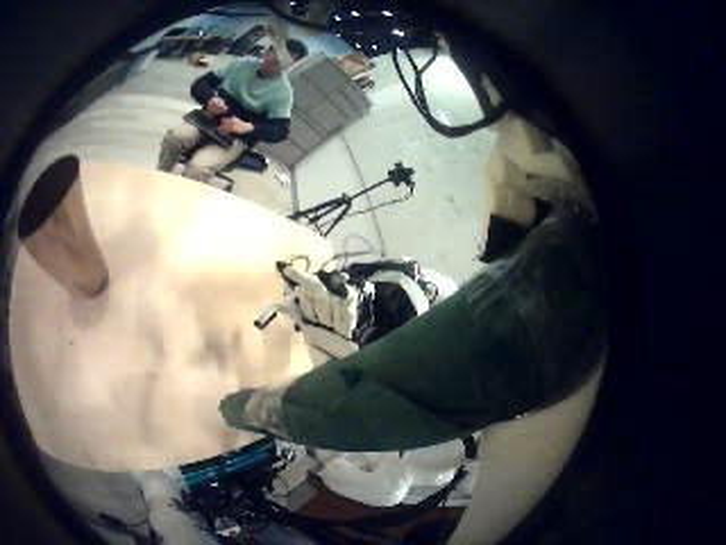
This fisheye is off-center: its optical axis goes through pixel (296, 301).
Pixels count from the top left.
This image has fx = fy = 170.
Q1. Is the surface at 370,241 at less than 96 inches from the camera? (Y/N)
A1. Y.

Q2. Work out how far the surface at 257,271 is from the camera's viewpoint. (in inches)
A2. Looks like 20.5 inches.

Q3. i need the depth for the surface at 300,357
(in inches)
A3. About 22.9 inches.

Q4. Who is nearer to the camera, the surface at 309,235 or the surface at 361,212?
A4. The surface at 309,235 is closer.

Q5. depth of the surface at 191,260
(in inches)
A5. About 14.8 inches from the camera.

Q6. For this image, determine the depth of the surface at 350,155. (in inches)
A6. About 50.5 inches.

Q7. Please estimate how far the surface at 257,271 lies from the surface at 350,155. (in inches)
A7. Estimated: 65.2 inches.

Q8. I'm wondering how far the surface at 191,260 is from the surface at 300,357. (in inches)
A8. About 18.0 inches.

